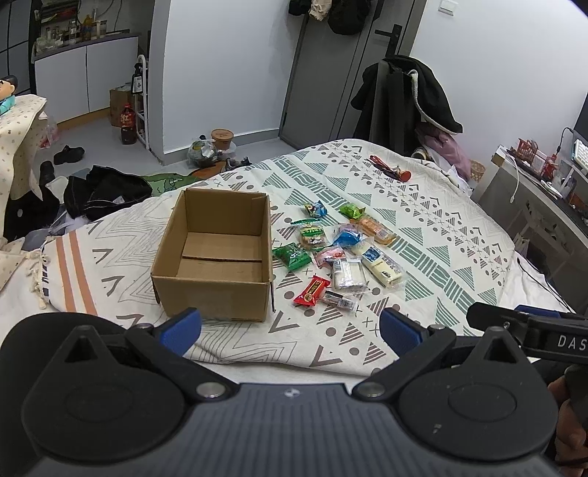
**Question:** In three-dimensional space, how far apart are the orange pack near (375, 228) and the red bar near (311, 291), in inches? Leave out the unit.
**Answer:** 9.2

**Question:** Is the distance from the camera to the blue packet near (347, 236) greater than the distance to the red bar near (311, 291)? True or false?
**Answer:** True.

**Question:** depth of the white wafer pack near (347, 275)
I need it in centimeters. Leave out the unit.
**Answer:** 45.1

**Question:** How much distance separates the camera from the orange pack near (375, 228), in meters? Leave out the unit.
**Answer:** 0.572

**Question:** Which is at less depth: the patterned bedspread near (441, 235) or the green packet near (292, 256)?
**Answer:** green packet

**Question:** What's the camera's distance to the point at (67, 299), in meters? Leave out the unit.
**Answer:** 0.320

